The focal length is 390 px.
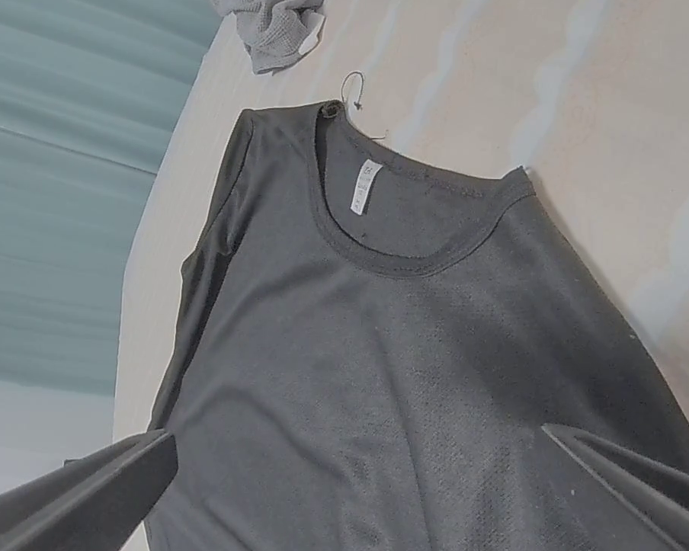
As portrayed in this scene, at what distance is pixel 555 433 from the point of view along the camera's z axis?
85mm

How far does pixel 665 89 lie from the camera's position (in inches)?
3.97

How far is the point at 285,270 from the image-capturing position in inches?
11.24

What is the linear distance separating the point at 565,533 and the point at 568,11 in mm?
198

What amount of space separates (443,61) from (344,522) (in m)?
0.246

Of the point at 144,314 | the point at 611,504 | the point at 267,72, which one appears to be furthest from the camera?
the point at 144,314

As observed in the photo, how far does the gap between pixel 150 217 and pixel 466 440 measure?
1143 millimetres

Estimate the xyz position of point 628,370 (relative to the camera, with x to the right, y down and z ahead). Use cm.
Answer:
(8.3, 2.9, 9.9)

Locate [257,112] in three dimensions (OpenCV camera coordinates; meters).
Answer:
(-0.086, -0.158, 0.361)

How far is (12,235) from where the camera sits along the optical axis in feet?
4.961

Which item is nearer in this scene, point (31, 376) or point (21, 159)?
point (21, 159)

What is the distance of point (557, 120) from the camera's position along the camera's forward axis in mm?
136

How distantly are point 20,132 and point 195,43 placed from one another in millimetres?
813

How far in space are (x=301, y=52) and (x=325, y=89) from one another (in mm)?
87

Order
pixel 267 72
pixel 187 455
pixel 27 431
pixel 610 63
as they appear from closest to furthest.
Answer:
pixel 610 63 → pixel 187 455 → pixel 267 72 → pixel 27 431

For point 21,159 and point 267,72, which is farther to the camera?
point 21,159

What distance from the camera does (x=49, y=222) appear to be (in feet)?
5.094

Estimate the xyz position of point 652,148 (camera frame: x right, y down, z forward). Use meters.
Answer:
(0.101, -0.039, 0.105)

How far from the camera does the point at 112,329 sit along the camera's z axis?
2.093m

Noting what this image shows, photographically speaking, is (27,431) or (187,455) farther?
(27,431)

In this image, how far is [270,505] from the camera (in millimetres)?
238

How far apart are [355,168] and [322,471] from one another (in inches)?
7.00

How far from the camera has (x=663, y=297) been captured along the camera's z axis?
0.098m
